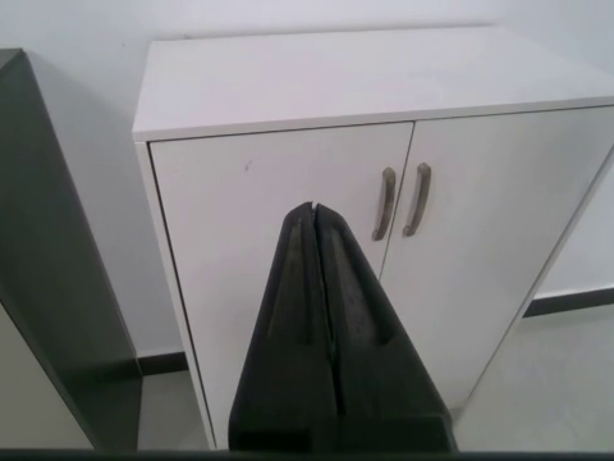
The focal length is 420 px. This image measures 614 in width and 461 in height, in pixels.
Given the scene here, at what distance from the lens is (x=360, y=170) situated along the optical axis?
45.2 cm

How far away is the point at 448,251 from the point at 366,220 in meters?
0.156

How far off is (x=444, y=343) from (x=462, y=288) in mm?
162

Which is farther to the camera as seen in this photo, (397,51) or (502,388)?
(502,388)

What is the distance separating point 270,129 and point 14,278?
32.8cm

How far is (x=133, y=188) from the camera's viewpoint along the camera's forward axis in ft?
2.264

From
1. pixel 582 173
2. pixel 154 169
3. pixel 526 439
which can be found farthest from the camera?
pixel 526 439

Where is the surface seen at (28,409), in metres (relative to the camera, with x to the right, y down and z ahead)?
(-0.384, 0.246, 0.544)

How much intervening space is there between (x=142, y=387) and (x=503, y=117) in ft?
3.062

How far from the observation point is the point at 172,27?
55.3 cm

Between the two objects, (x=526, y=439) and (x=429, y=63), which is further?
(x=526, y=439)

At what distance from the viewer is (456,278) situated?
63.8 centimetres

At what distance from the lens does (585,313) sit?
3.902 feet

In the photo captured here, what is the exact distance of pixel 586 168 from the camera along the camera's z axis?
0.536 metres

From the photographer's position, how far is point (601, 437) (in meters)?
0.970

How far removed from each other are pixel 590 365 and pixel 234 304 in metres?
1.001

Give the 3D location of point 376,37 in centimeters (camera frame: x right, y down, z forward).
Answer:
(9.6, -26.8, 59.1)

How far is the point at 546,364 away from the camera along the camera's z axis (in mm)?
1075

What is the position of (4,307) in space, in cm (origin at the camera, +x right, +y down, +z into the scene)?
(-32.6, 8.3, 42.5)

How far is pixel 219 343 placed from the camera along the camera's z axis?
1.954ft

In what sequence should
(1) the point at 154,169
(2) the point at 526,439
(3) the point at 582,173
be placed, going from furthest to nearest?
(2) the point at 526,439
(3) the point at 582,173
(1) the point at 154,169

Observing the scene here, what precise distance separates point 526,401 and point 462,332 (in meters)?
0.411

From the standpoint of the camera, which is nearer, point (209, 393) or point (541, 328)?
point (209, 393)
